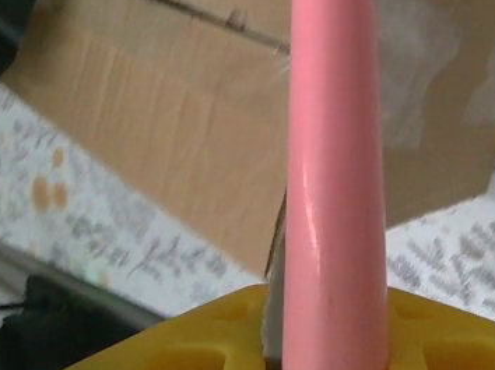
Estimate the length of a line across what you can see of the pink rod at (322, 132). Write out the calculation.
Real size ≈ 1.1 cm
Edges: (290, 132), (379, 132)
Apparent size = 379 - 290 = 89 px
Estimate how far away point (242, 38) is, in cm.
16.1
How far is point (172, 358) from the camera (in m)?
0.07
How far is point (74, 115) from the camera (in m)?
0.22
